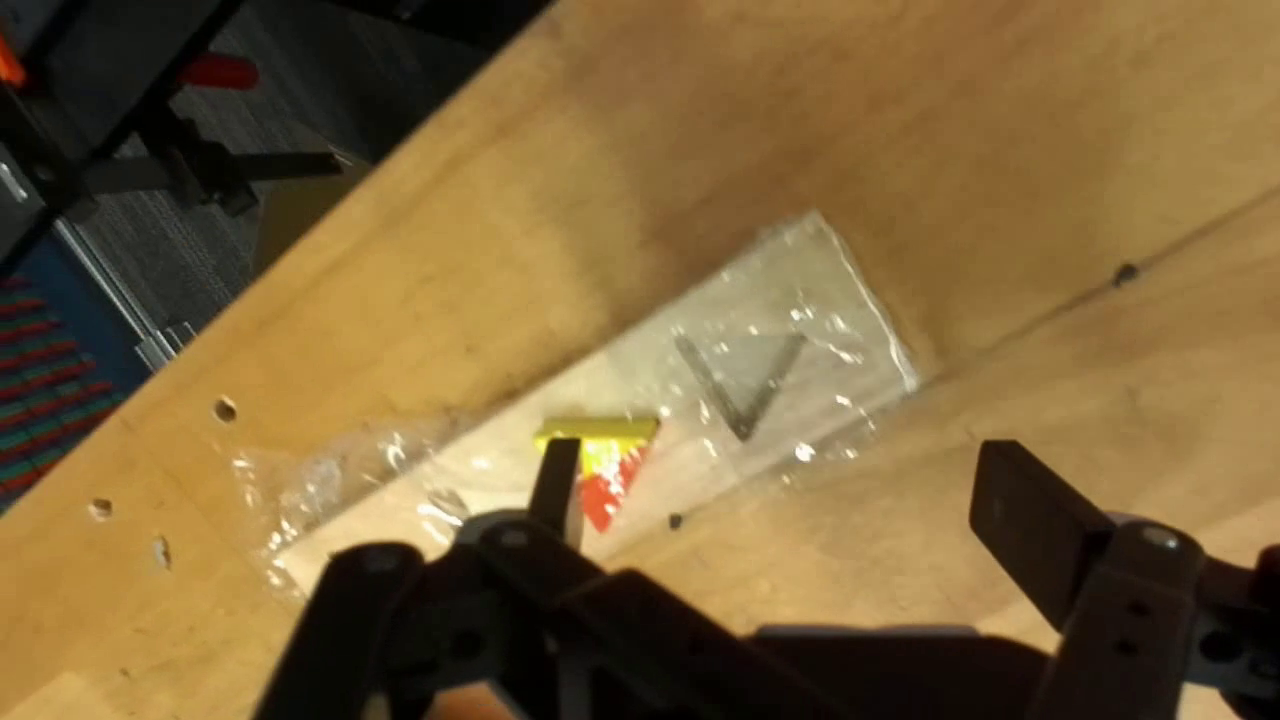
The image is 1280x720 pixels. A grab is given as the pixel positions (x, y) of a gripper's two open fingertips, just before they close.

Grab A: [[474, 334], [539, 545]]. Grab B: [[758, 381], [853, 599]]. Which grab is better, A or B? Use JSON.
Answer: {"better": "A", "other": "finger_hits_object"}

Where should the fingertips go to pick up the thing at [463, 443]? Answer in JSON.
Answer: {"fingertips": [[558, 310], [688, 542]]}

